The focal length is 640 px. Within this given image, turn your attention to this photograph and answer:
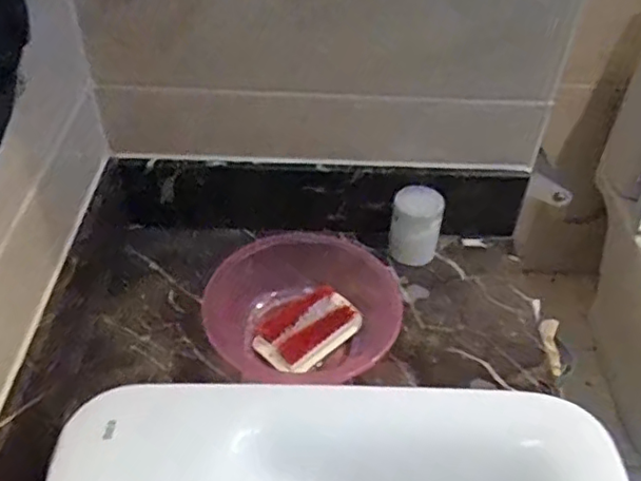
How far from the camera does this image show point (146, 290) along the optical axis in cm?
74.8

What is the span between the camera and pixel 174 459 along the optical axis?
492 mm

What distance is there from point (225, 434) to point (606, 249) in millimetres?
1148

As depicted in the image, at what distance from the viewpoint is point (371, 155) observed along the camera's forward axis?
75.0cm

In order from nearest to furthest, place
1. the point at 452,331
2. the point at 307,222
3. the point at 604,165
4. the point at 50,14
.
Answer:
the point at 50,14
the point at 452,331
the point at 307,222
the point at 604,165

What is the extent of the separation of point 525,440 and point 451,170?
33.9cm

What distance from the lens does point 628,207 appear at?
50.49 inches

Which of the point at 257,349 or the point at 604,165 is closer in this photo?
the point at 257,349

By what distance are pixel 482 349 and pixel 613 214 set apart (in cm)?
84.8

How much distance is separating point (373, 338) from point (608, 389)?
2.990 ft

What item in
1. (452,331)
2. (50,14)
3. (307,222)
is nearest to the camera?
(50,14)

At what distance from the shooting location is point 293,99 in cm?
71.1

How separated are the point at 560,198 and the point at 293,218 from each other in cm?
35.4

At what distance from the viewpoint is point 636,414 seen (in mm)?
1344

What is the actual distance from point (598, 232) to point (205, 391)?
116.1cm

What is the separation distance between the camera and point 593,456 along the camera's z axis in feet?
1.68

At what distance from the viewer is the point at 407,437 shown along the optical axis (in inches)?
21.17

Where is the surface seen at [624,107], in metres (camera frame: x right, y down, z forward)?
(0.584, -0.256, 1.229)

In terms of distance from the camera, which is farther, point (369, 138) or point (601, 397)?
point (601, 397)

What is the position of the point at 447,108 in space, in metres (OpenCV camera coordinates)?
(0.140, -0.146, 0.705)

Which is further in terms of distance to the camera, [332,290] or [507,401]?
[332,290]

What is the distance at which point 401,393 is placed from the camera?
548mm

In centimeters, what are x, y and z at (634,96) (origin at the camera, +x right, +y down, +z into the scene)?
(58.9, -27.0, 120.3)
